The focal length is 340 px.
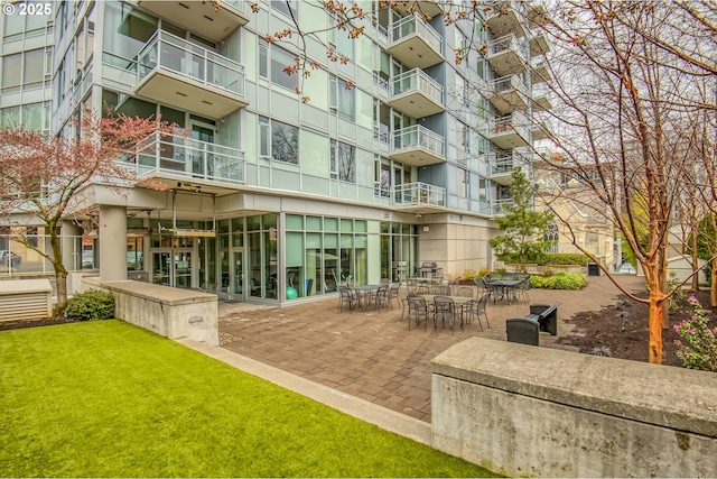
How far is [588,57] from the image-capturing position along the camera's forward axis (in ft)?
11.8

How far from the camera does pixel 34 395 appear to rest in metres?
4.34

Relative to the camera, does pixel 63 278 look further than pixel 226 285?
No

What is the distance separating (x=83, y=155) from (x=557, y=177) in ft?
34.0

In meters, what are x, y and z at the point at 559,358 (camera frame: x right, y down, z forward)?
(1.81, 1.07, 3.10)

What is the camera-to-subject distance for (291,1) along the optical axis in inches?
536

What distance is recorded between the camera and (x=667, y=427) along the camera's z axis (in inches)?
83.4

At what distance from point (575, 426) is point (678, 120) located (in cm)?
402

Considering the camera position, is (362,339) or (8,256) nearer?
(362,339)

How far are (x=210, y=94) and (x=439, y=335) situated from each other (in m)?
10.1

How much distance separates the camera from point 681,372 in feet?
8.95

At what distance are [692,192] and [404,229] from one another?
49.1ft

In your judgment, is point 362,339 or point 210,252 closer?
point 362,339

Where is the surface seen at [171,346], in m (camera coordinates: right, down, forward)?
(-3.50, 1.99, 6.45)

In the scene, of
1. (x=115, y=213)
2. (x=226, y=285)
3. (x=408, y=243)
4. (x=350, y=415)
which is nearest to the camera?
(x=350, y=415)

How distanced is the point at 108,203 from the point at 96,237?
7.02 meters

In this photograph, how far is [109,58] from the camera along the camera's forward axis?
1028 cm

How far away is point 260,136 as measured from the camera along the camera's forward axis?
1236 centimetres

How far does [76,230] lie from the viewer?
16641 millimetres

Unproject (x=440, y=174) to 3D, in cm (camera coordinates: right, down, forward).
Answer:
(481, -379, 2008)

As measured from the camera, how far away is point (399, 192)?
18.5 metres

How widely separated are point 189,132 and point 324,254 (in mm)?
6593

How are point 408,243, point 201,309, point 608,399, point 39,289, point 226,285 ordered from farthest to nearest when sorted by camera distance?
point 408,243 > point 226,285 > point 39,289 > point 201,309 > point 608,399
